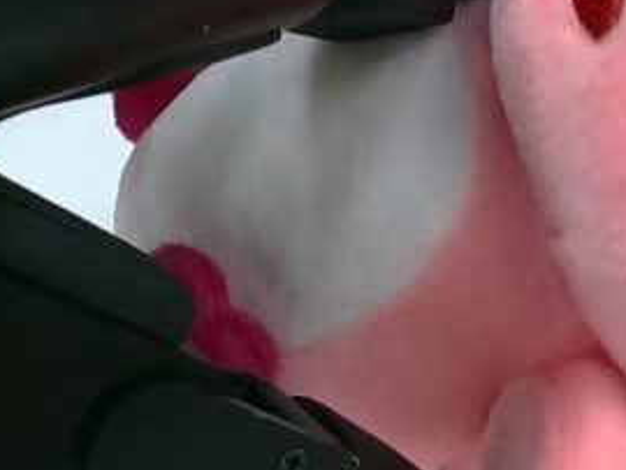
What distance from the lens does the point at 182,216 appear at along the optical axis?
5.40 inches

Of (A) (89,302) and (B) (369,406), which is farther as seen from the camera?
(B) (369,406)

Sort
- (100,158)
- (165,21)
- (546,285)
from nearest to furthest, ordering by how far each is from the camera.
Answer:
1. (165,21)
2. (546,285)
3. (100,158)

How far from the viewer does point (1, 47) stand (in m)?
0.067

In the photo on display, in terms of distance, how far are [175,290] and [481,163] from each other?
1.72 inches

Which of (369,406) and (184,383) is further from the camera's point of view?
(369,406)

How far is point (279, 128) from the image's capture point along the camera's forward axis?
132mm

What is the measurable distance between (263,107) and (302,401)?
4.6 centimetres

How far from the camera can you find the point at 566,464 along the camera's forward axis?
11.4 centimetres

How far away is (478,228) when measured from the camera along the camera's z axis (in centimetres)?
11.7

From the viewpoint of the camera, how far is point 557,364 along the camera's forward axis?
125mm

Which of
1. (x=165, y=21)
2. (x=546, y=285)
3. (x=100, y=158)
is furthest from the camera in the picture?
(x=100, y=158)

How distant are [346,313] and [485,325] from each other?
1.9cm

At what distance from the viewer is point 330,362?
0.128 metres

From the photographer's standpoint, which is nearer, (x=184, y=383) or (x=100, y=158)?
(x=184, y=383)

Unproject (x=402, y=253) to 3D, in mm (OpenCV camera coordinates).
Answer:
(12, 2, 120)

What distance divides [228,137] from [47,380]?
0.187ft

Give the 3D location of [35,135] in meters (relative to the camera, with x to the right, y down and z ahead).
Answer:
(-0.111, -0.040, 0.375)

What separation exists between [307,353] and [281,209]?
0.020 m

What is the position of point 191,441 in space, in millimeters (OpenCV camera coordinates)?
(-12, 21, 94)

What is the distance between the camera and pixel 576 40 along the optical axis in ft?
0.329

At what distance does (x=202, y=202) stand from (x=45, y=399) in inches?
2.09

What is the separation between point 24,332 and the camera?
0.086 meters
